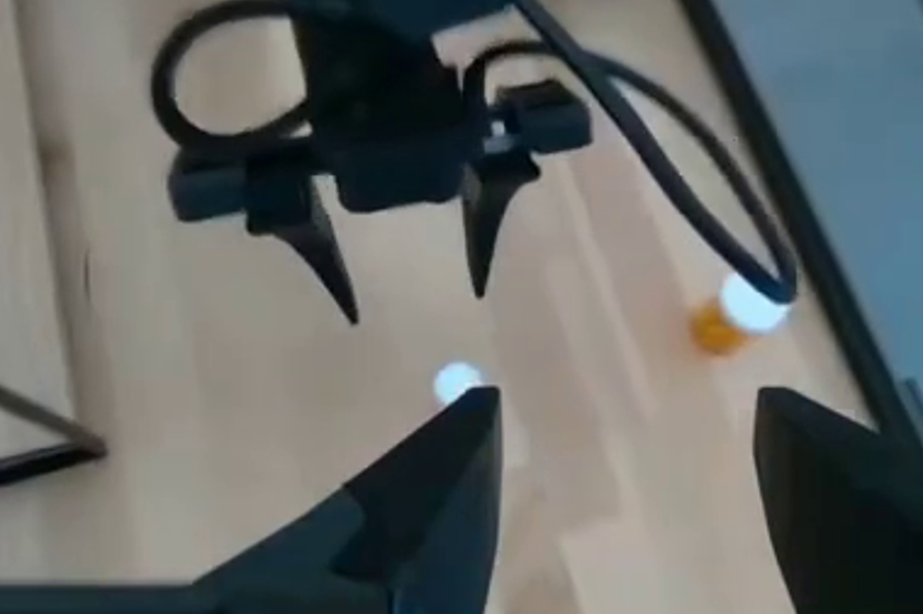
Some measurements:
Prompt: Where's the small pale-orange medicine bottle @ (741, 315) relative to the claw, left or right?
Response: right

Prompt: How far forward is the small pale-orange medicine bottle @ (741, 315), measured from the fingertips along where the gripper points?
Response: 14.4 in

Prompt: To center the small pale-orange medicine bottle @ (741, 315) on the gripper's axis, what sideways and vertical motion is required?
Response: right 4.5 in; down 5.2 in

